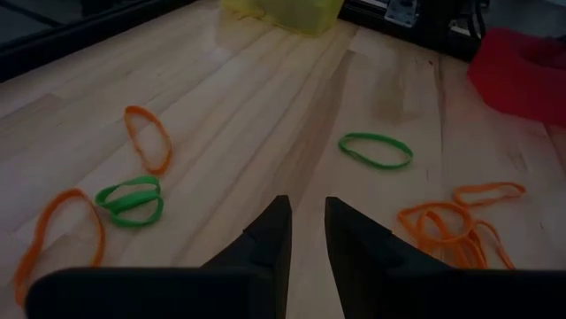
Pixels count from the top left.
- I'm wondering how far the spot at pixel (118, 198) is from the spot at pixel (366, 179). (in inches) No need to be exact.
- Roughly 7 inches
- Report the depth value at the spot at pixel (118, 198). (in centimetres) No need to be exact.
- Roughly 19 centimetres
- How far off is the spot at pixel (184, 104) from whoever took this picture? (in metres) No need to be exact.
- Roughly 0.27 metres
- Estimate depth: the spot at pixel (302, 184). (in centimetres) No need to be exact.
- Roughly 23 centimetres
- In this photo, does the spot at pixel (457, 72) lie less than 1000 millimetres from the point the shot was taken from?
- Yes
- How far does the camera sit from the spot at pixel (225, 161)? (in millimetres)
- Roughly 230 millimetres
